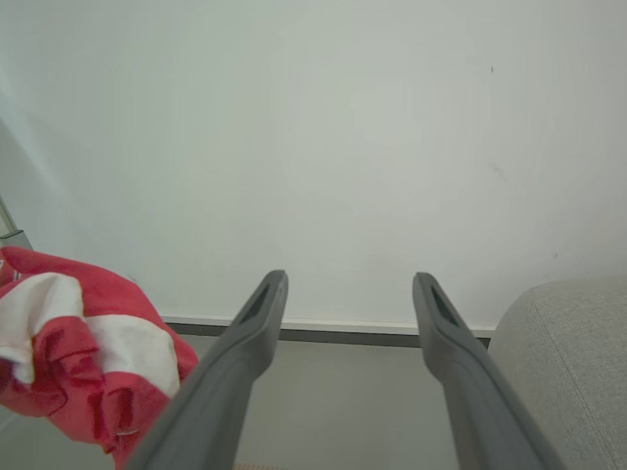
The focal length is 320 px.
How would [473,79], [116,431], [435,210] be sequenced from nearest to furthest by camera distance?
[116,431], [473,79], [435,210]

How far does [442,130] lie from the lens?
1.798 feet

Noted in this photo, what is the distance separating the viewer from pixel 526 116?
0.498 metres

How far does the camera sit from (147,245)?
857 mm

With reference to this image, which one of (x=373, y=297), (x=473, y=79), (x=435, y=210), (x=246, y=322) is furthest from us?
(x=373, y=297)

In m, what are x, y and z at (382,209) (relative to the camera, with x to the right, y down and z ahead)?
(0.138, -0.052, 0.637)

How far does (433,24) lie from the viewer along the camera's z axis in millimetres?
495

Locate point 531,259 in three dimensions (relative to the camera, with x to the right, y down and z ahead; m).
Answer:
(0.434, 0.047, 0.584)

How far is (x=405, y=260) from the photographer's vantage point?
2.188 ft

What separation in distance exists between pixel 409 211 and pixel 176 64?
1.698 feet

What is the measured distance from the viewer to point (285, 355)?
810 mm

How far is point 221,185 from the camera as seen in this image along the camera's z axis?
2.373ft

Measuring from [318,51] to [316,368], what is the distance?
660mm

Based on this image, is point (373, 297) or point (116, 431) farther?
point (373, 297)

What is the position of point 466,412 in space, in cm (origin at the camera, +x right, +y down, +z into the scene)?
(3.2, 3.7, 6.0)

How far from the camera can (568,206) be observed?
1.728 feet

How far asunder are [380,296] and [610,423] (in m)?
0.524

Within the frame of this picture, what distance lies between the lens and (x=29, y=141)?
82.9cm

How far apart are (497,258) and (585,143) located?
24.8 cm

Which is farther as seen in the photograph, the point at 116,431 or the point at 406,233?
the point at 406,233

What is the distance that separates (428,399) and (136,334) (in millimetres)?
605

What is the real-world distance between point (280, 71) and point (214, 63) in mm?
126

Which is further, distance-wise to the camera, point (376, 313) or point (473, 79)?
point (376, 313)
